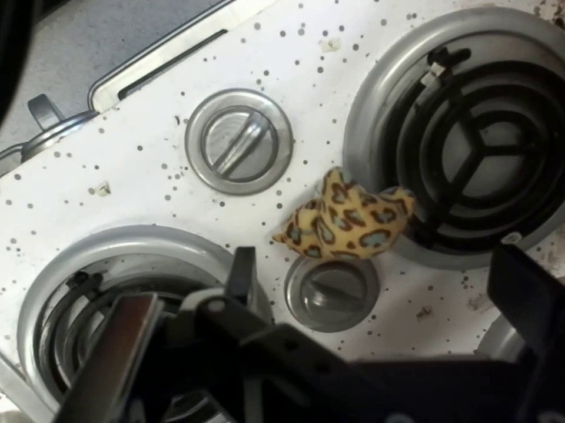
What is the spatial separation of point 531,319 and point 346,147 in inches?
4.82

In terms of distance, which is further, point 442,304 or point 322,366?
point 442,304

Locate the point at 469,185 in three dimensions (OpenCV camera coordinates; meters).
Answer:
(0.096, -0.013, 0.218)

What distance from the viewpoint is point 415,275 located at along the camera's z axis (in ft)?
0.812

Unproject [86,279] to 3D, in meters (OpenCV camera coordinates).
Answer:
(-0.102, 0.036, 0.230)

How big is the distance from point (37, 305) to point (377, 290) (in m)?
0.181

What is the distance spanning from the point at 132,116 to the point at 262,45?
0.237 feet

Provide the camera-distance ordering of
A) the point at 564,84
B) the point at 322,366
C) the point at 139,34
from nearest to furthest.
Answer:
1. the point at 322,366
2. the point at 564,84
3. the point at 139,34

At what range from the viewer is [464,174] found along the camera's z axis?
214 millimetres

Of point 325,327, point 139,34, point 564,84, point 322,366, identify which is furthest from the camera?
point 139,34

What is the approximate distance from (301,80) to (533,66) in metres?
0.108

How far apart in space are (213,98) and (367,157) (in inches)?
3.19

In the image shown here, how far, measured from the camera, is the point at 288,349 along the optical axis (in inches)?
3.50

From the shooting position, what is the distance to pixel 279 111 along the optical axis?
214 mm

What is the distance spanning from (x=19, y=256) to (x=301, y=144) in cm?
16.0

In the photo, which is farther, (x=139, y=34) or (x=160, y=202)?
(x=139, y=34)

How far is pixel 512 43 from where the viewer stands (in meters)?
0.195

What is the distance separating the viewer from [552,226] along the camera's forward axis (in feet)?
0.728

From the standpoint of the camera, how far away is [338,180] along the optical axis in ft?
0.702

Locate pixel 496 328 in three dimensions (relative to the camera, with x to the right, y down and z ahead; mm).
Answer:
(126, 69, 249)

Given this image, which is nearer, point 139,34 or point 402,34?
point 402,34

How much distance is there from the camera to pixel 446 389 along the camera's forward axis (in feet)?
0.278

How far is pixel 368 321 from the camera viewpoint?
0.257 metres
